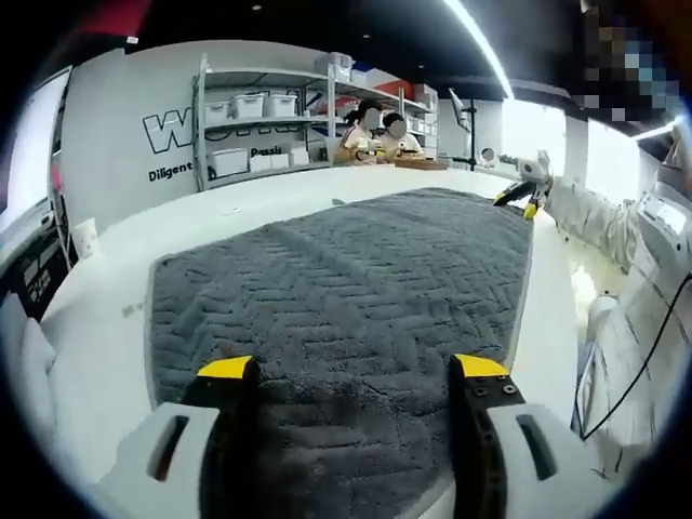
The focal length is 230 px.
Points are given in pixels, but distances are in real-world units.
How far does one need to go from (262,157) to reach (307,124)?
1.021 m

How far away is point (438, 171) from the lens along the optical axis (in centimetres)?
128.5

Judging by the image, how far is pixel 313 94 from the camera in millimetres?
2626

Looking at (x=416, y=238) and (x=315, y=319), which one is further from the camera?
(x=416, y=238)

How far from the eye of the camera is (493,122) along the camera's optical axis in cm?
405.3

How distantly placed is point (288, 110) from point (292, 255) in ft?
7.860

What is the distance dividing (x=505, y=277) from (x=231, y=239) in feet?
1.103

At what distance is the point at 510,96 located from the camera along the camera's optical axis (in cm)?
325.2

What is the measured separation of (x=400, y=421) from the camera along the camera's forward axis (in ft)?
0.283

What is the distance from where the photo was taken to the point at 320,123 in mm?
2825

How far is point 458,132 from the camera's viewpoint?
4.562 m

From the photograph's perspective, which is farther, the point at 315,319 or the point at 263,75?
the point at 263,75

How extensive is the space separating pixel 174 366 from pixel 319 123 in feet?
11.105

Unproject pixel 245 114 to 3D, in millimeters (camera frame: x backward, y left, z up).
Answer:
(-1676, 984, 1376)

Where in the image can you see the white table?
(98, 356)

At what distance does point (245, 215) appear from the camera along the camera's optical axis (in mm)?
405

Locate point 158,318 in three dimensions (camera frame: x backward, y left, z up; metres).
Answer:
(-0.140, 0.164, -0.050)

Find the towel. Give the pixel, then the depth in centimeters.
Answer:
(357, 292), 18.1 centimeters

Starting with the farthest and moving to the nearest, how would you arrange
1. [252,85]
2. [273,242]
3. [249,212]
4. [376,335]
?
[252,85] → [249,212] → [273,242] → [376,335]
